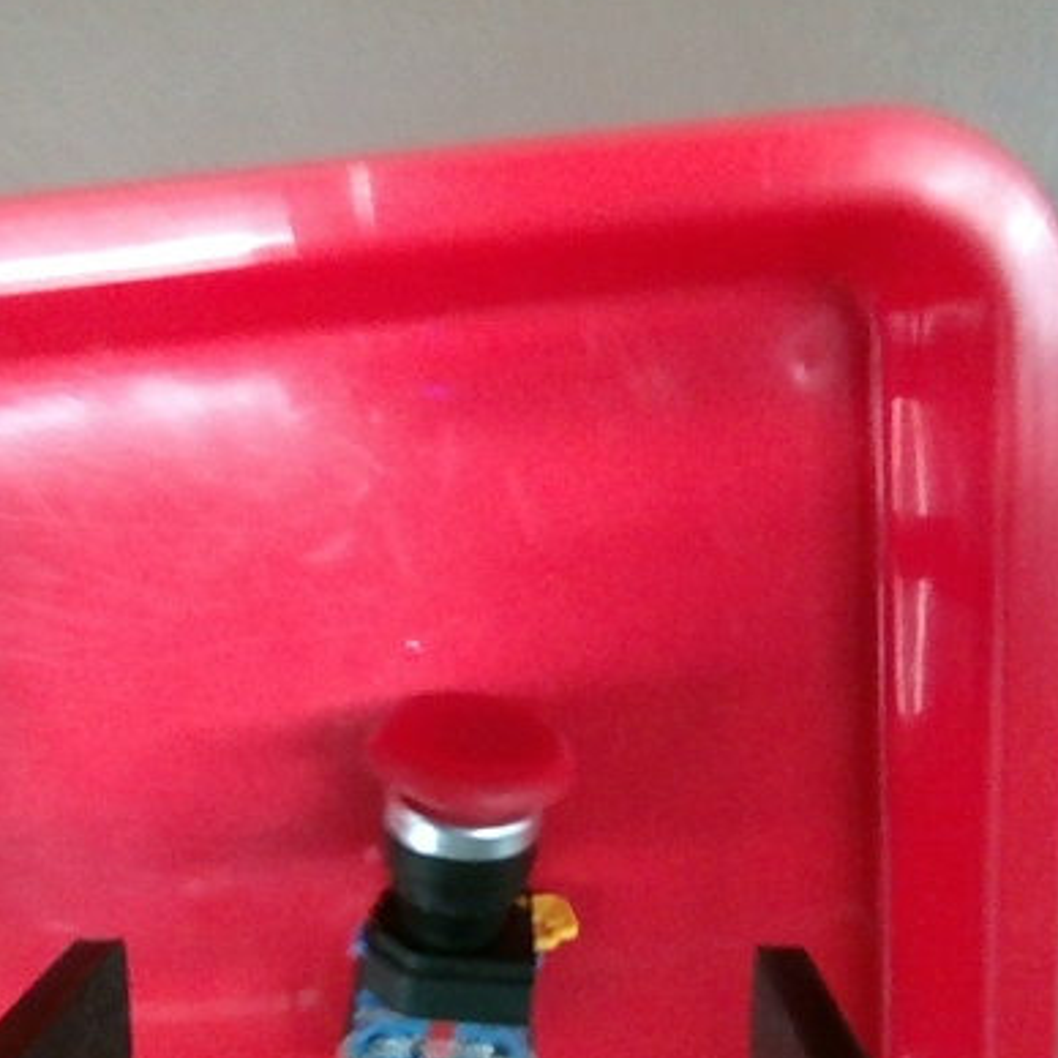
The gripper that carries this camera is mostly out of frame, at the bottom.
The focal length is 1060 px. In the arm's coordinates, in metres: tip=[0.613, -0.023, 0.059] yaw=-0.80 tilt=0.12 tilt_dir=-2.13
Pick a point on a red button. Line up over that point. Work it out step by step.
Red button: at (454, 901)
Spot straight below the gripper: (446, 917)
Error right in the image ≈ 0.001 m
Error up in the image ≈ 0.004 m
Image right, in the arm's axes = (cos(yaw), sin(yaw)) = (cos(-0.80), sin(-0.80)) = (0.697, -0.717)
Image up, in the arm's axes = (-sin(yaw), cos(yaw)) = (0.717, 0.697)
Move = error right × image right + error up × image up = 0.001 × (0.697, -0.717) + 0.004 × (0.717, 0.697) = (0.004, 0.002) m
Goal = tip + move = (0.613, -0.023) + (0.004, 0.002) = (0.617, -0.021) m
Length of the move = √(0.004² + 0.002²) = 0.004 m
Lined up already (within 0.02 m)? 0.004 < 0.02, so yes
